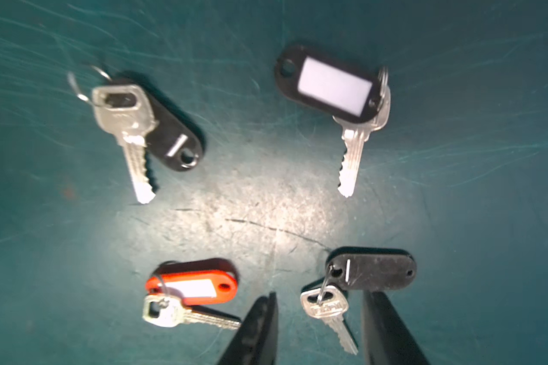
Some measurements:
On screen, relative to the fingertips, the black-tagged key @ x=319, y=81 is higher.
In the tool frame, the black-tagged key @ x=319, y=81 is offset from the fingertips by 0.1 inches to the right, 2.3 inches up and 2.6 inches forward.
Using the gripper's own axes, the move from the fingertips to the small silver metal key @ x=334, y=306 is 0.4 inches to the right, 2.1 inches down and 1.9 inches forward.
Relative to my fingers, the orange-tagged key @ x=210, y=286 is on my left.
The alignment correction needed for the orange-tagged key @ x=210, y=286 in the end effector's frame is 2.2 inches to the left and 1.4 inches down.
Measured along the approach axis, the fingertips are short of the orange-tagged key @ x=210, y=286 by 1.8 inches.
